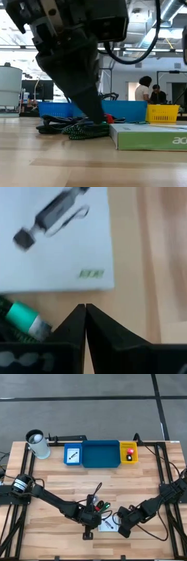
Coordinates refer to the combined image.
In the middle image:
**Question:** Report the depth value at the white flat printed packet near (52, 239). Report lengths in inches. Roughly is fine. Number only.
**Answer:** 5

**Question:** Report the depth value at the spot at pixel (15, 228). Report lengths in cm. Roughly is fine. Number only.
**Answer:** 12

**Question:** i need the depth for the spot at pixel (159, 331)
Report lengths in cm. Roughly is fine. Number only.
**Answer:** 15

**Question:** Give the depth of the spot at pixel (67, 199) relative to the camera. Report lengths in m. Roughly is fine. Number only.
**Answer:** 0.13

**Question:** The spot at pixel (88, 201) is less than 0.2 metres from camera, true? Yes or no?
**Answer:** Yes.

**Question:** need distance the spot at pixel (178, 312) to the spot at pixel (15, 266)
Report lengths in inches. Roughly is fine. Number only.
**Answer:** 6

